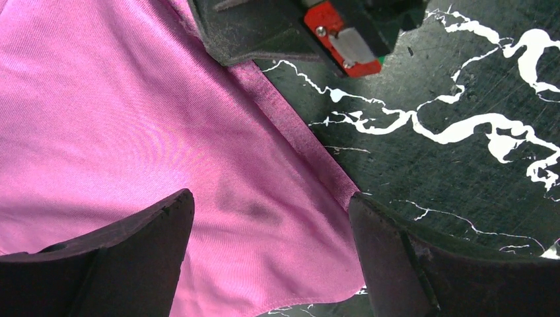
The lateral offset of the cloth at x=135, y=122 from the gripper fingertips is 8 cm left.
The fingertips would draw level with the cloth at x=135, y=122 after a forward move of 4 cm.
